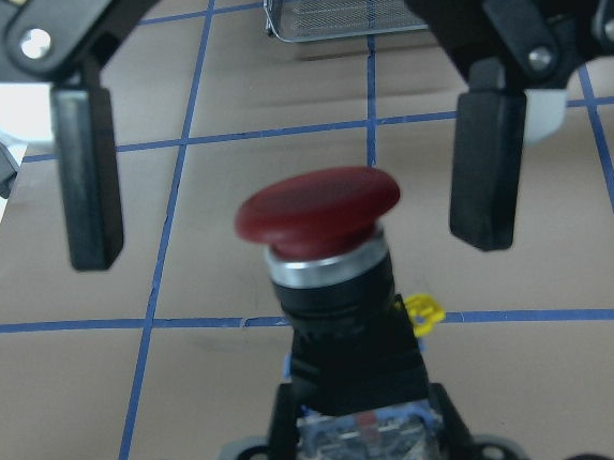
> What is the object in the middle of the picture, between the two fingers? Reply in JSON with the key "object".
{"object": "red mushroom-shaped knob with a silver collar"}
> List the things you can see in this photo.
There are two black gripper fingers, a red-topped knob on a dark stem, a small yellow item, part of a metal mesh tray, and a pale surface with blue grid lines.
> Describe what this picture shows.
A gripper's two dark fingers are open on either side of a red mushroom-shaped knob with a silver collar, above a pale surface marked with blue lines.
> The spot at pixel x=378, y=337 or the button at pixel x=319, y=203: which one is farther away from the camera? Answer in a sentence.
When the spot at pixel x=378, y=337 and the button at pixel x=319, y=203 are compared by camera distance, the farther is the spot at pixel x=378, y=337.
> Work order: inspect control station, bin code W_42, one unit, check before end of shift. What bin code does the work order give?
The bin code is W_42.
